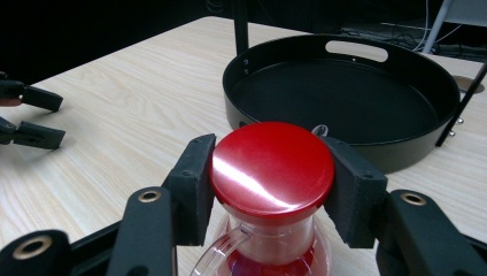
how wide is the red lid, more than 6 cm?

No

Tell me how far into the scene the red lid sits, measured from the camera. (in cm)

8.1 cm

